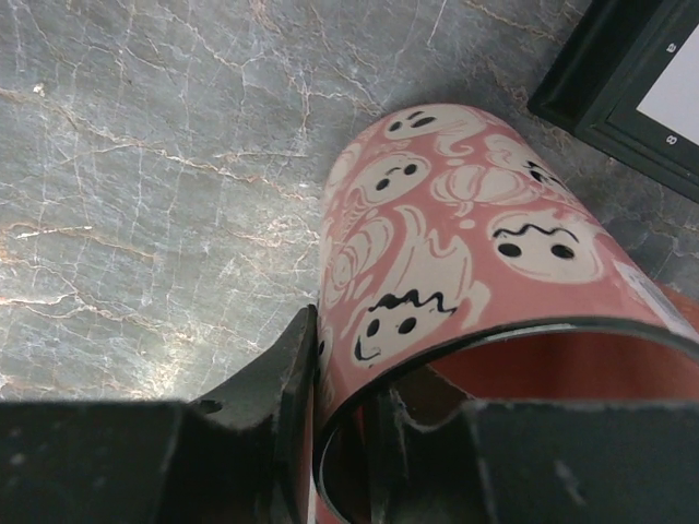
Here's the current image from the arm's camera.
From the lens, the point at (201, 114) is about 17.8 cm away.
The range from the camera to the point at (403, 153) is 13.7 cm.
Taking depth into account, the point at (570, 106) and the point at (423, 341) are 12.1 cm apart.
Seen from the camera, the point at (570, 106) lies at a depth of 16.1 cm.
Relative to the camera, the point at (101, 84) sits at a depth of 17.1 cm.
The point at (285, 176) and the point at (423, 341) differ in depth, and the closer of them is the point at (423, 341).
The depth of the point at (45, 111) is 17.4 cm.
